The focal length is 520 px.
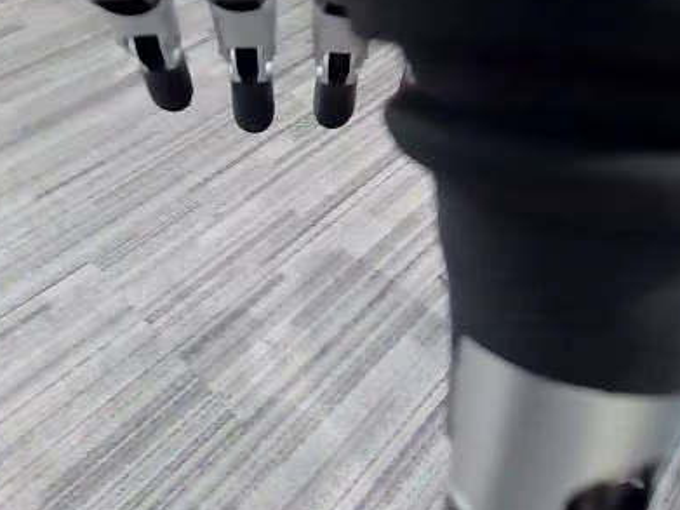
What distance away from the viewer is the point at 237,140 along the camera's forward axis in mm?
871

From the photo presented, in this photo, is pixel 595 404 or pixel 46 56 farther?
pixel 46 56

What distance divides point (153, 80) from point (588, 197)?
0.449 feet

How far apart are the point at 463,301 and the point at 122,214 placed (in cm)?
76.5

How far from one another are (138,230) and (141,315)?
0.137 m

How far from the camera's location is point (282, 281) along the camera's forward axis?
2.430ft

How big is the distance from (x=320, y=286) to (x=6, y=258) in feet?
1.422

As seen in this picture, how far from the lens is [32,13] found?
967mm

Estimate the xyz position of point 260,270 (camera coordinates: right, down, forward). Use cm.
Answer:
(-11.5, 2.0, 74.3)

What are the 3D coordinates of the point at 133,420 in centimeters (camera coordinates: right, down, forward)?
(-24.0, 18.9, 60.5)

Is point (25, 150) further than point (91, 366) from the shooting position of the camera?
Yes

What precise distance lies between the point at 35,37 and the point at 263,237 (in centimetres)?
62.6

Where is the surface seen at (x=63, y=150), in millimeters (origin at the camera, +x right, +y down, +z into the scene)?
(-443, -168, 797)

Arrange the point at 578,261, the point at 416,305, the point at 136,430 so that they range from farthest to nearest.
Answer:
1. the point at 416,305
2. the point at 136,430
3. the point at 578,261

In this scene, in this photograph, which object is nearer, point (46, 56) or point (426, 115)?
point (426, 115)

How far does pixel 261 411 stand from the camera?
638mm

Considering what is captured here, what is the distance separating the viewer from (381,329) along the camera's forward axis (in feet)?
2.384

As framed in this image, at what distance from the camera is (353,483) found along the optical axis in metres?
0.614

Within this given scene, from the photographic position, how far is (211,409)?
62.8 centimetres

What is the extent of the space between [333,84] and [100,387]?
0.575 meters

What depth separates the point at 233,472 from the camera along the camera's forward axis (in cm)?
59.6

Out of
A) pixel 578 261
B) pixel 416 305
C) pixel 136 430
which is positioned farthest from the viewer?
pixel 416 305

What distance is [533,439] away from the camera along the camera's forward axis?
0.231 ft
